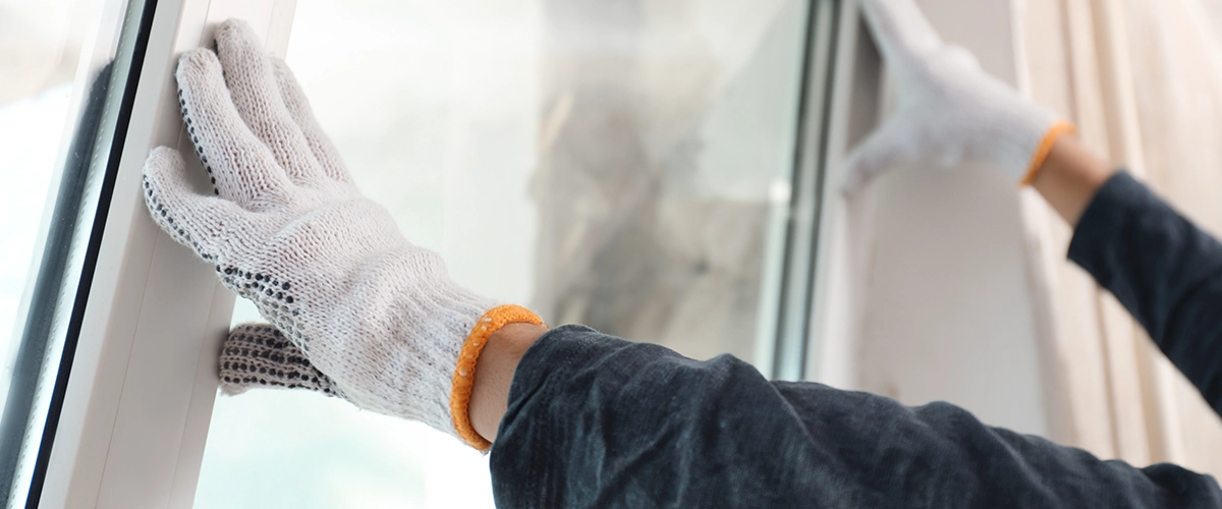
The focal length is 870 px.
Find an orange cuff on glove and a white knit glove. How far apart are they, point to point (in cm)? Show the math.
Orange cuff on glove: at (469, 365), depth ≈ 39.2 cm
White knit glove: at (317, 240), depth ≈ 39.9 cm
Difference in the image plane ≈ 9.1 cm
Depth difference = 39.9 − 39.2 = 0.7 cm
Total distance = √(difference in the image plane² + depth difference²) = √(9.1² + 0.7²) = 9.1 cm
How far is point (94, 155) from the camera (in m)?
0.41
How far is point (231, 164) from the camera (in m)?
0.41
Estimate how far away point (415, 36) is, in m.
0.57
